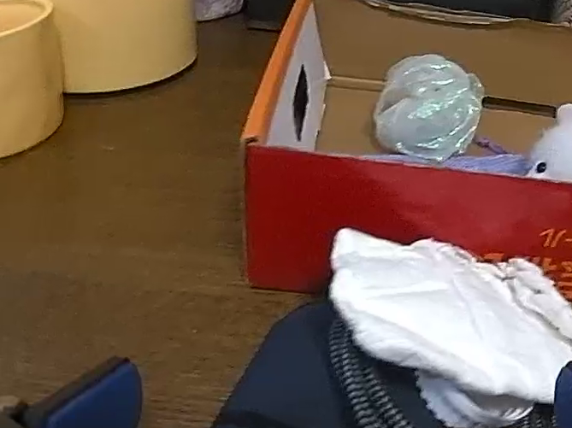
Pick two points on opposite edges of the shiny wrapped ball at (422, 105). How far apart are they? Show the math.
Real span ~ 6.0 cm
Edges: (379, 96), (479, 117)
Span in the image = sqrt((479 - 379)**2 + (117 - 96)**2) = 102 px
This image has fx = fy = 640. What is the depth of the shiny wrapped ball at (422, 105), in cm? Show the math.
Depth = focal length * real span / span in the image = 640 * 6.0 / 102 = 37.6 cm
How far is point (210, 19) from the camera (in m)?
0.562
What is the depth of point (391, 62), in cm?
44.2
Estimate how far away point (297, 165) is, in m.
0.232
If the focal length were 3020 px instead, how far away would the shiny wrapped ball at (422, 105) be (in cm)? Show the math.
Depth = focal length * real span / span in the image = 3020 * 6.0 / 102 = 177.6 cm
